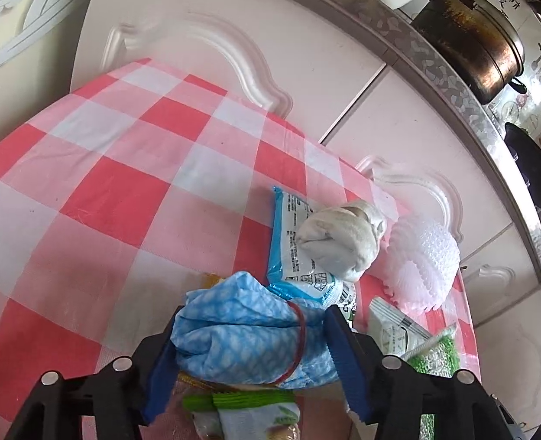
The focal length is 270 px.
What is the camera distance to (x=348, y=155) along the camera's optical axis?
36.2 cm

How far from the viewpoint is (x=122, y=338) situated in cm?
10.1

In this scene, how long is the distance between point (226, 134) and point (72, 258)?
0.181m

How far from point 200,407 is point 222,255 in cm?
9.2

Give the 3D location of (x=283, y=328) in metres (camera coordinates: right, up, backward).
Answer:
(0.005, -0.042, -0.098)

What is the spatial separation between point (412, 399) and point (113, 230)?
157 mm

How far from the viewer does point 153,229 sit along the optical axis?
0.480 feet

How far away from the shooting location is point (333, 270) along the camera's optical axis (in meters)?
0.153

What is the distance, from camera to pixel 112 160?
6.24 inches

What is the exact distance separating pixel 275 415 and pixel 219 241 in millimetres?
108

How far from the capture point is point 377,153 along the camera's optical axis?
1.159 ft

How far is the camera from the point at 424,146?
330 mm

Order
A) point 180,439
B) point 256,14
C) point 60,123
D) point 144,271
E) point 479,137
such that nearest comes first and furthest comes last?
point 180,439
point 144,271
point 60,123
point 256,14
point 479,137

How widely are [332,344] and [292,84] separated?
30.3 cm

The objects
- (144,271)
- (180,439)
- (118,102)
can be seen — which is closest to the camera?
(180,439)

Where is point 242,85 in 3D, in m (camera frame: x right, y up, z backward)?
(-0.034, 0.173, -0.311)

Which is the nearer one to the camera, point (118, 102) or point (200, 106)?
point (118, 102)

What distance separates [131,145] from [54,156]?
0.200ft

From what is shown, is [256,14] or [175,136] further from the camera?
[256,14]

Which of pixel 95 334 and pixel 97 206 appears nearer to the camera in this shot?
pixel 95 334

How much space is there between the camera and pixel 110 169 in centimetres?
15.4

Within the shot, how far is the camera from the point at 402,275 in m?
0.210

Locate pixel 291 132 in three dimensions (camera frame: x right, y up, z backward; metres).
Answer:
(0.027, 0.112, -0.325)
